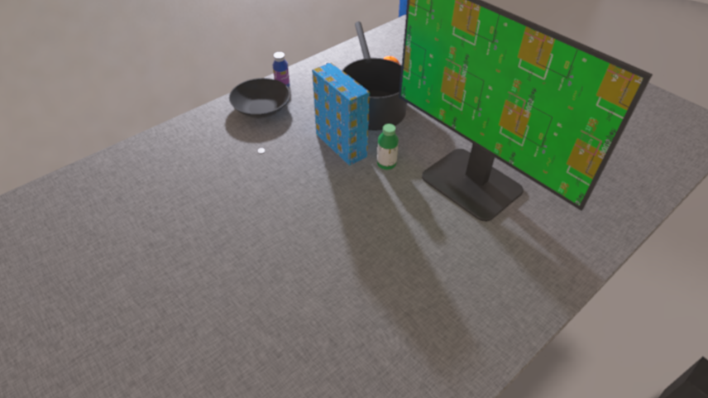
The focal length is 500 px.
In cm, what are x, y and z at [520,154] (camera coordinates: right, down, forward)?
(36.9, -9.9, 110.2)

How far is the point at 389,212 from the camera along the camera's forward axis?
1216mm

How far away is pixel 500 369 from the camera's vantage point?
949 millimetres

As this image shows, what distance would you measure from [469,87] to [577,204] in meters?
0.344

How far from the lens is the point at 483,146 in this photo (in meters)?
1.176

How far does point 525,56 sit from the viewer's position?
3.178ft

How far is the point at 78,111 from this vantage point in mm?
1579

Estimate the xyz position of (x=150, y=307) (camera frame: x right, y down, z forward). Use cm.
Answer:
(-42.0, 22.4, 103.5)

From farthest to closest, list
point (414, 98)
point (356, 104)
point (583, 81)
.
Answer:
point (414, 98)
point (356, 104)
point (583, 81)

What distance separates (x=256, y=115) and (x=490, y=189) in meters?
0.670

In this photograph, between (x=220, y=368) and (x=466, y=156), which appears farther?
(x=466, y=156)

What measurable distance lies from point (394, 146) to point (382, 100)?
159mm

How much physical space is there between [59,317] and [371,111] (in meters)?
0.884

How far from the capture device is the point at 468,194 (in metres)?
1.245

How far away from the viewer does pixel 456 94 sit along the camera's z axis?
116.0cm

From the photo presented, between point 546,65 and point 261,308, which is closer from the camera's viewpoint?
point 546,65

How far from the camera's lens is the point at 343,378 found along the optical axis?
3.068 feet
